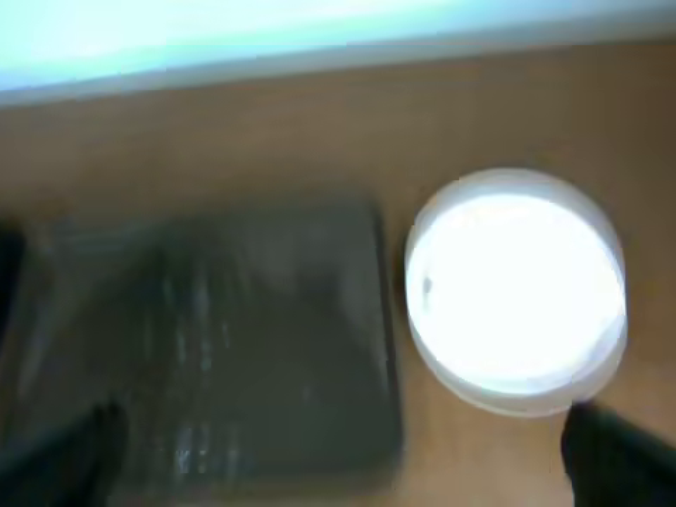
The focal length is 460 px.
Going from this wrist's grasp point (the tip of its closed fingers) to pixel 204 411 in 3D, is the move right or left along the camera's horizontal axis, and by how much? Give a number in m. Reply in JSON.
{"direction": "left", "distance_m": 0.126}

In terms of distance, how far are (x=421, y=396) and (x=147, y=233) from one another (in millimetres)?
345

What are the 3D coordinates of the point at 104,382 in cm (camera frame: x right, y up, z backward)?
(-23.4, -12.9, -45.8)

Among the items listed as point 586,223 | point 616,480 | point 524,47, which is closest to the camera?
point 616,480

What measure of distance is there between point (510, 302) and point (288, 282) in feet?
0.704

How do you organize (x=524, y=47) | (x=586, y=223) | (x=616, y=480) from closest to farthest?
1. (x=616, y=480)
2. (x=586, y=223)
3. (x=524, y=47)

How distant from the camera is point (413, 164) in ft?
1.626

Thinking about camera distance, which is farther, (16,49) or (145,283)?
(16,49)

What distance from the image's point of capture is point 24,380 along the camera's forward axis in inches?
18.66

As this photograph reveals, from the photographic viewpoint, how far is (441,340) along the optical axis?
16.21 inches

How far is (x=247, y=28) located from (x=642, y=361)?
22.62 inches

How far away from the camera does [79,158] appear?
58.1cm

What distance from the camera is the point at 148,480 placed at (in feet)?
1.363

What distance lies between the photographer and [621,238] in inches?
16.82

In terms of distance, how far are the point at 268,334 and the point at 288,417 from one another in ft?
0.264

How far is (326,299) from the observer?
1.480ft

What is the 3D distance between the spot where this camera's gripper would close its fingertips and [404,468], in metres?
0.330

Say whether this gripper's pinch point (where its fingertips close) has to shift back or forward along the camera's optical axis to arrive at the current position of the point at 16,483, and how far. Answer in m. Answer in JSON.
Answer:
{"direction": "back", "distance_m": 0.030}

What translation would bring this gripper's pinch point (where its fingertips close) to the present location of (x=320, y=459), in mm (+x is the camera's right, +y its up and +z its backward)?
(-16, -145, -303)

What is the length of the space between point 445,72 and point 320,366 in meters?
0.366

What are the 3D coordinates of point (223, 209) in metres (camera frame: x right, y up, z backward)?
(-0.128, 0.050, -0.513)

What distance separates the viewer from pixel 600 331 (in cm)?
39.3

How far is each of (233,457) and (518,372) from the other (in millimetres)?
264

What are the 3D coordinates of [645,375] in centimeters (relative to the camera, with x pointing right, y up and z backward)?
(26.0, -10.3, -38.0)

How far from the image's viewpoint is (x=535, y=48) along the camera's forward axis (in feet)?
1.730

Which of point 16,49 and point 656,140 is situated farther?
point 16,49

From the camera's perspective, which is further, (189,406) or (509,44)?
(509,44)
